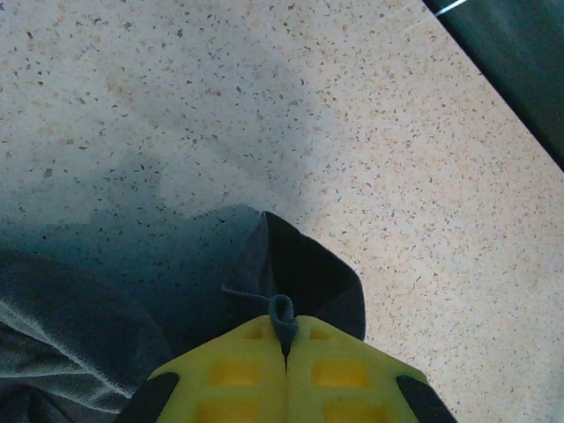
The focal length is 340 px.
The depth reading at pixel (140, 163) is 19.4 cm.
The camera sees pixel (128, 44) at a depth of 18.6 cm.
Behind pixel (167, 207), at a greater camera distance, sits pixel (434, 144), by 7.6 cm.
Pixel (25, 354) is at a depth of 17.5 cm.
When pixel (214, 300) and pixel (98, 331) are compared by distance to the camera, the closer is pixel (98, 331).
